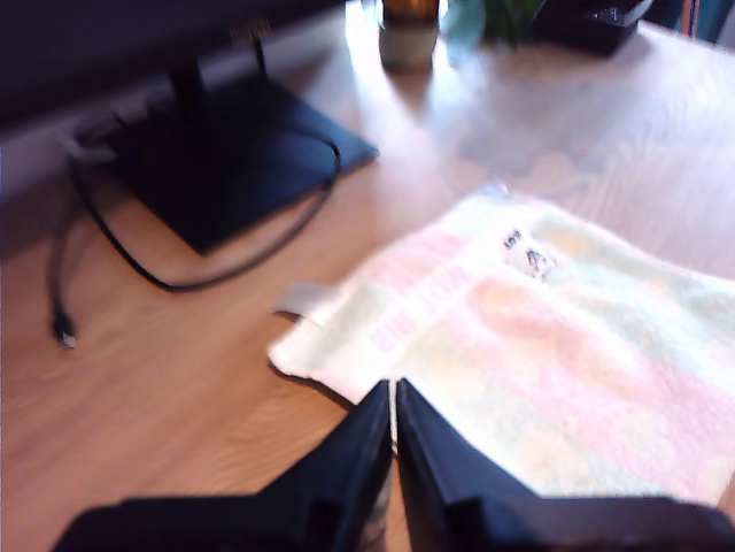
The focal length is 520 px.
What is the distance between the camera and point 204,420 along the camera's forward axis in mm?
286

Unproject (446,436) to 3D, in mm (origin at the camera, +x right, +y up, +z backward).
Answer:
(13, -29, -98)

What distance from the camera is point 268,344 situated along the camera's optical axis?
0.320m

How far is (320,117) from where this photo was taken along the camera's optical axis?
0.477m

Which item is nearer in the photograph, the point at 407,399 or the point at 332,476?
the point at 332,476

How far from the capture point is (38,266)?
357 mm

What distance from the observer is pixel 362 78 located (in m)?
0.545

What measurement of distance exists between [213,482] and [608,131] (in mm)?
453

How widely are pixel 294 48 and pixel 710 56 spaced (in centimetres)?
48.2

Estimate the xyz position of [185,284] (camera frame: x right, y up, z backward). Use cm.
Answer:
(-12.8, -0.1, -35.0)

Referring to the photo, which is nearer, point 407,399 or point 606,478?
point 407,399

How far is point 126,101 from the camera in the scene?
0.441m

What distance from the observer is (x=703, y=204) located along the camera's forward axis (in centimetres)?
42.8

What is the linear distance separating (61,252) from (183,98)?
16.5 cm

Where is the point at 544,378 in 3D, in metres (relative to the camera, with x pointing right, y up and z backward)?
(0.101, -0.058, -0.311)

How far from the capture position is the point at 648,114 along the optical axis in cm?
51.7

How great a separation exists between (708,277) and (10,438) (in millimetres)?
449

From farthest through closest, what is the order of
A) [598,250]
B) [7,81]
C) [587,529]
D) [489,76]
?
1. [489,76]
2. [598,250]
3. [7,81]
4. [587,529]

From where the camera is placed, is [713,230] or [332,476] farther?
[713,230]

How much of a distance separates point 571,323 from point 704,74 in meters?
0.426

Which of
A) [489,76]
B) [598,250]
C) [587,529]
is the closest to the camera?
[587,529]

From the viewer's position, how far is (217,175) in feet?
1.360

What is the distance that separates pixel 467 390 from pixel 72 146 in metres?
0.363
